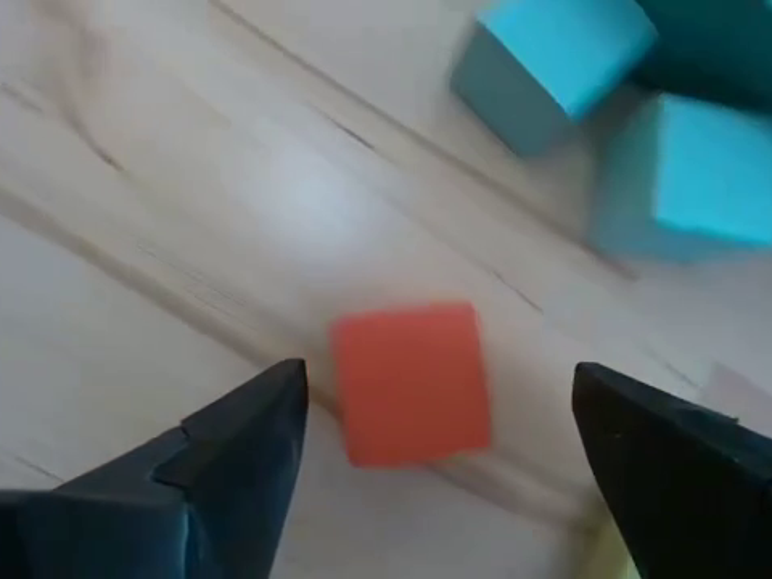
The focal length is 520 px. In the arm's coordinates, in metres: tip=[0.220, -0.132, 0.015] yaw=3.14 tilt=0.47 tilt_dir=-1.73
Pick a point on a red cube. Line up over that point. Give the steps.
Red cube: at (412, 383)
Going straight down, the gripper lands at: (439, 380)
Error right in the picture ≈ -0.006 m
Error up in the picture ≈ -0.001 m
Picture right, in the arm's axes = (cos(yaw), sin(yaw)) = (cos(3.14), sin(3.14)) = (-1.000, 0.002)
Picture up, in the arm's axes = (-sin(yaw), cos(yaw)) = (-0.002, -1.000)
Move = error right × picture right + error up × picture up = -0.006 × (-1.000, 0.002) + (-0.001) × (-0.002, -1.000) = (0.006, 0.001) m
Goal = tip + move = (0.220, -0.132) + (0.006, 0.001) = (0.226, -0.131) m
Distance to move = √(0.006² + 0.001²) = 0.006 m
Already lined up (within 0.02 m)? 0.006 < 0.02, so yes
